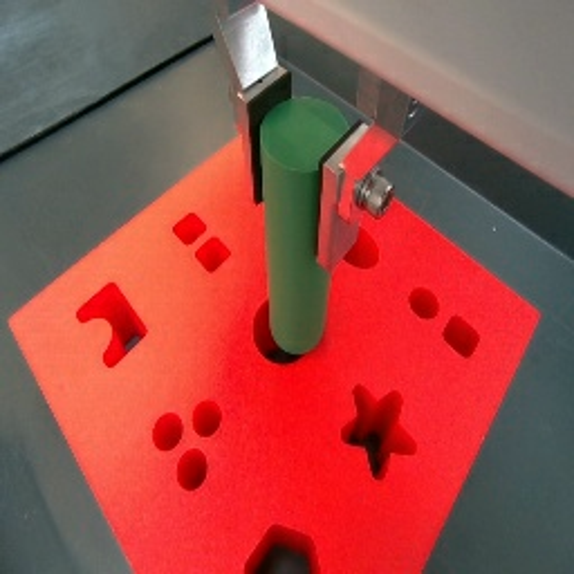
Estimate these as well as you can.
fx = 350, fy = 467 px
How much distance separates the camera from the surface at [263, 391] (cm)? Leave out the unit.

18.7

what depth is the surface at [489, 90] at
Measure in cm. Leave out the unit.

6.6

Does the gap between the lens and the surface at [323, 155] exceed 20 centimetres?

no

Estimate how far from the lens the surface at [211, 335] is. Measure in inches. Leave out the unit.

7.9

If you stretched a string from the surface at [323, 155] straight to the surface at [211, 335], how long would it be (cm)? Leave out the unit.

11.4

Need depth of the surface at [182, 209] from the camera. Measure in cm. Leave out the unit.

24.6

